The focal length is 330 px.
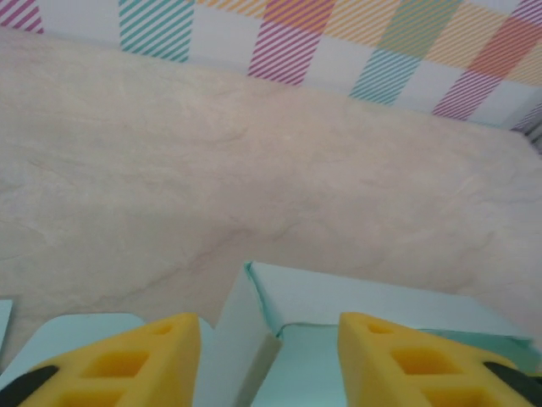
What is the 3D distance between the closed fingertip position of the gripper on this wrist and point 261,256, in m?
0.220

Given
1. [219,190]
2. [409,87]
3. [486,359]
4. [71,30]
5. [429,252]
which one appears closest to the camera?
[486,359]

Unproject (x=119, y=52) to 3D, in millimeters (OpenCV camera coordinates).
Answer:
(-192, -199, 432)

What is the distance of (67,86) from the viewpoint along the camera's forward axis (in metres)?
0.369

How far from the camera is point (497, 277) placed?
0.388m

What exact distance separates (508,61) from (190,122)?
528mm

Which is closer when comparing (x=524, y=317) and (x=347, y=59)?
(x=524, y=317)

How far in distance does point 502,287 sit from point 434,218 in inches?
4.21

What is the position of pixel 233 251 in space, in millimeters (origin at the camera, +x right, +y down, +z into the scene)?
(-30, 43, 307)

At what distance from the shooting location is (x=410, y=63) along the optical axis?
0.516 m

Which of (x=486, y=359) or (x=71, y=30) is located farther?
(x=71, y=30)

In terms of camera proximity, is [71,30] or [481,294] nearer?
[481,294]

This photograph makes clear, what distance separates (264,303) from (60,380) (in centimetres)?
6.3

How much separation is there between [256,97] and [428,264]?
304mm

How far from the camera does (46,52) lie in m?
0.390

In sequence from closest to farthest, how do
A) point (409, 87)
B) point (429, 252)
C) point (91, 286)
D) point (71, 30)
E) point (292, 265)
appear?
point (91, 286) < point (292, 265) < point (429, 252) < point (71, 30) < point (409, 87)

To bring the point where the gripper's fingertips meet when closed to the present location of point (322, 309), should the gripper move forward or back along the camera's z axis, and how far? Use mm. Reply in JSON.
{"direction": "forward", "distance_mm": 29}

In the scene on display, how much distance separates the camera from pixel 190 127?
387mm

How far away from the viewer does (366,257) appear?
13.72 inches

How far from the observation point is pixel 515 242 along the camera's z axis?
1.438ft

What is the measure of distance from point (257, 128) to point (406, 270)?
241 millimetres

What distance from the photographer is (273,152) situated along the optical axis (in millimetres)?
403

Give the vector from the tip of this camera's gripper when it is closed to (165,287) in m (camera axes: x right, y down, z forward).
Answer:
(-0.083, 0.032, 0.177)

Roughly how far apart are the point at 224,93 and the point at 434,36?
1.056ft

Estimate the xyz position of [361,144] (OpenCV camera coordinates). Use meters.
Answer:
(0.134, -0.084, 0.467)

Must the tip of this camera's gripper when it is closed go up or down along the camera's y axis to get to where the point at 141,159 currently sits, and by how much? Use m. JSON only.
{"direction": "up", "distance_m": 0.081}

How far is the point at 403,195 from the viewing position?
0.428 meters
